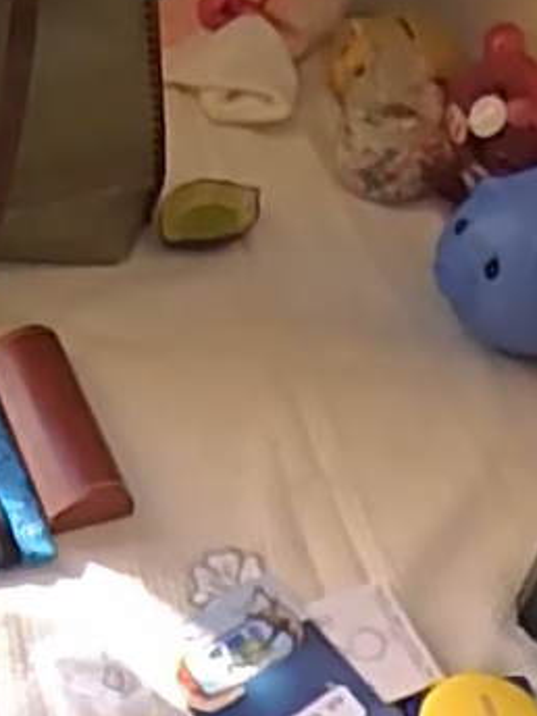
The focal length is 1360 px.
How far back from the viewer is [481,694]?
2.648ft

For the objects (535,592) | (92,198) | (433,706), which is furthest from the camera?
(92,198)

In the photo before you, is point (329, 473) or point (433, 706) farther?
point (329, 473)

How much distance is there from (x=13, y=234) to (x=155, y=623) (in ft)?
1.056

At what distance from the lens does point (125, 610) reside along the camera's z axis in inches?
32.93

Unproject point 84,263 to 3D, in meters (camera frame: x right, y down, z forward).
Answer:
(-0.142, -0.073, 1.041)

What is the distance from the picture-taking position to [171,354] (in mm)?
993

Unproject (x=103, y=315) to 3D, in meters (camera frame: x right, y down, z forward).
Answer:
(-0.122, -0.032, 0.998)

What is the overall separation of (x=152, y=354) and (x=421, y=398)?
0.196 meters

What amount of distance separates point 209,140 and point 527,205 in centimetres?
31.0

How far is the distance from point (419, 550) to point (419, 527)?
0.054 feet

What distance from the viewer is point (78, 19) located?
86.0cm

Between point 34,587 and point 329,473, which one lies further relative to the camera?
point 329,473

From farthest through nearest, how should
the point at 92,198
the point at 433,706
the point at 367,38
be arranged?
the point at 367,38, the point at 92,198, the point at 433,706

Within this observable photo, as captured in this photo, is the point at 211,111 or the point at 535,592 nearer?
the point at 535,592

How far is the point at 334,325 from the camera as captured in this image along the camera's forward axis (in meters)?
1.037

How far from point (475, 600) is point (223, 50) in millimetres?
543

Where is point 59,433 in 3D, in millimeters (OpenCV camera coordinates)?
(-140, 51, 900)

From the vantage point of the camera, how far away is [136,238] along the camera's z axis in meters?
1.055

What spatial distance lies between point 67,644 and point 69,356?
9.10 inches

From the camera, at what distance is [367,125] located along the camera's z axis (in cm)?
109.8

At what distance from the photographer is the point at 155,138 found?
3.262 ft

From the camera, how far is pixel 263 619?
0.840m
